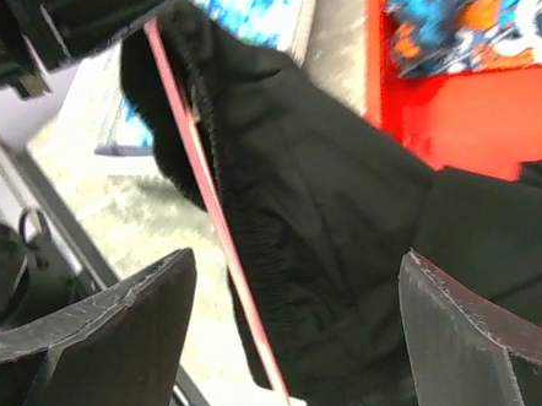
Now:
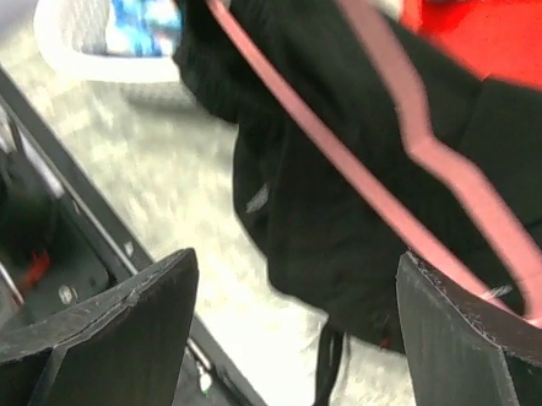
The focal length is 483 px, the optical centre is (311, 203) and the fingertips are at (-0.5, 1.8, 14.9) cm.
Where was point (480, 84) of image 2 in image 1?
[433, 174]
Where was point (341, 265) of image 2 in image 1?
[317, 361]
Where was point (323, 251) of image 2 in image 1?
[298, 348]
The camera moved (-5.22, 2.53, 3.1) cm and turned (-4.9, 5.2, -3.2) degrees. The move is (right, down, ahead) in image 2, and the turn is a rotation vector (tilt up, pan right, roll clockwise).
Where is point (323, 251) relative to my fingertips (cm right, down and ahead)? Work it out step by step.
In image 1: (298, 348)
Lens distortion: small
With the camera's turn undone = (298, 348) rotated by (4.9, -5.2, 3.2) degrees = (248, 303)
Disparity in x = 248 - 323 = -75 px
Pixels from centre = 248 - 311 = -63 px
Depth = (focal length * move right - pixels from centre * move ahead) / disparity = (483 * (-5.22) - (-63) * 3.1) / (-75) = (-2521.26 - (-195.3)) / (-75) = -2325.96 / (-75) = 31.0 cm
Right of the camera = (x - centre x) * depth / focal length = (323 - 311) * 31.0 / 483 = 0.8 cm
Down from the camera = (y - centre y) * depth / focal length = (251 - 203) * 31.0 / 483 = 3.1 cm
From the fingertips = (right, down, depth) - fingertips = (0.8, 3.1, 31.0) - (-0.5, 1.8, 14.9) = (1.3, 1.3, 16.1) cm
Between the fingers? no
